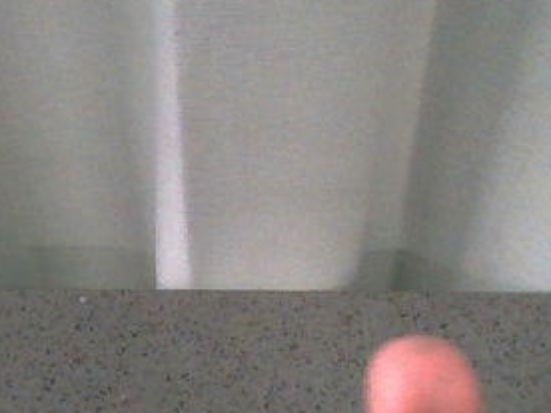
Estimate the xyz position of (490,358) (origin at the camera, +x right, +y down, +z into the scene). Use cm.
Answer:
(8.8, 6.3, 33.5)

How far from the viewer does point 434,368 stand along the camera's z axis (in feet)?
0.275

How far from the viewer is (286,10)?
262 mm

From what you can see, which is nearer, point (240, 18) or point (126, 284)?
point (240, 18)

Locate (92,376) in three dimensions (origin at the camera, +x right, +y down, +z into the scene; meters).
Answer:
(-0.075, 0.070, 0.319)

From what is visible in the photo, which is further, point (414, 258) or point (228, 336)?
point (414, 258)

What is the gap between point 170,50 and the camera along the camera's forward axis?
267mm

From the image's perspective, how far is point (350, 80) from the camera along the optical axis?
0.291m

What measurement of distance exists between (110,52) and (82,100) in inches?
1.21

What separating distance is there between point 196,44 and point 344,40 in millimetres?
50

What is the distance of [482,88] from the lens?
323mm

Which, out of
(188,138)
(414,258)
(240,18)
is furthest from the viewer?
(414,258)

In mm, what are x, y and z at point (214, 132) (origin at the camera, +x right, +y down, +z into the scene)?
(-23, -27, 295)

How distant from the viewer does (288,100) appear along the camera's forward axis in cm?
28.8

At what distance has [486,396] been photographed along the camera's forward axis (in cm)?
31.9

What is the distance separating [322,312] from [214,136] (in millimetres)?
100

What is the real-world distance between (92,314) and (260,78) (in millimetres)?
136

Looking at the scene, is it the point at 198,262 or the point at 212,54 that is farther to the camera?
the point at 198,262

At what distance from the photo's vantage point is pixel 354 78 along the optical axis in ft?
0.955

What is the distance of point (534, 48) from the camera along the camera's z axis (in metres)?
0.302

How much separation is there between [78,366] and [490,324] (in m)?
0.176

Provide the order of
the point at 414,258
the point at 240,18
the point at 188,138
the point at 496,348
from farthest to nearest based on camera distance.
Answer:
1. the point at 414,258
2. the point at 496,348
3. the point at 188,138
4. the point at 240,18

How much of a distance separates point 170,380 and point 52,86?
0.434 feet
